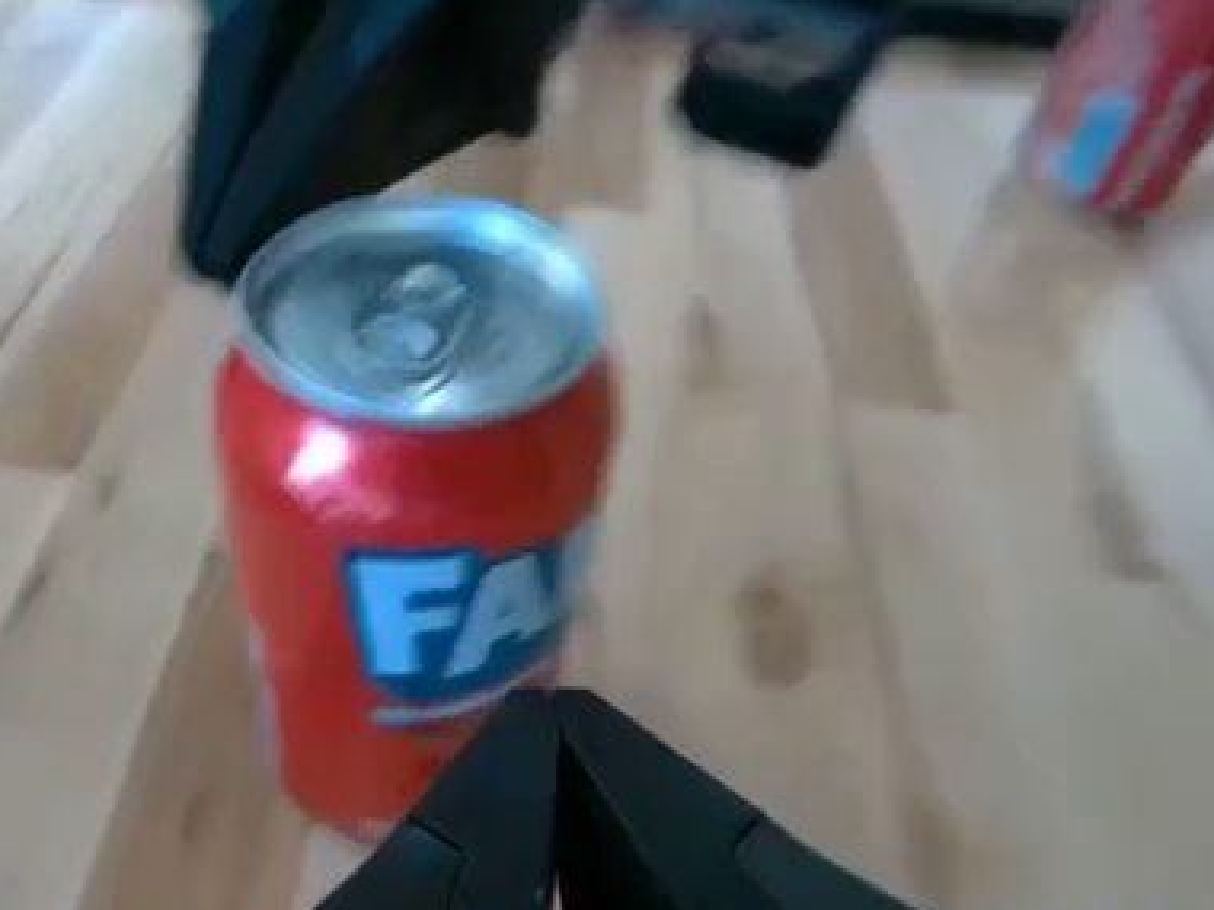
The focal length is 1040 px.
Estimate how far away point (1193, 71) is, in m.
0.37
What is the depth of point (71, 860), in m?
0.22
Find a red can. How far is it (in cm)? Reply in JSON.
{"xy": [413, 419], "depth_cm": 13.5}
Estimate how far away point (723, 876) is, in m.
0.07
